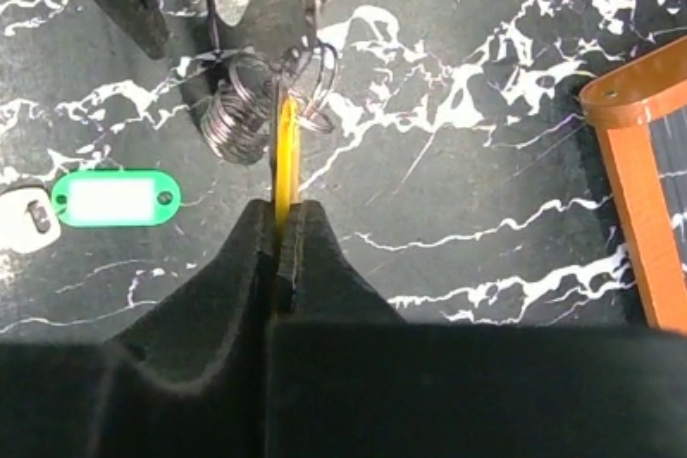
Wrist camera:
Sorting detections by x ascending, would the green key at [105, 197] come before or after an object sitting exactly at the image centre?
before
Does dragging the green key at [105, 197] leftward take it away from the middle of the image?
yes
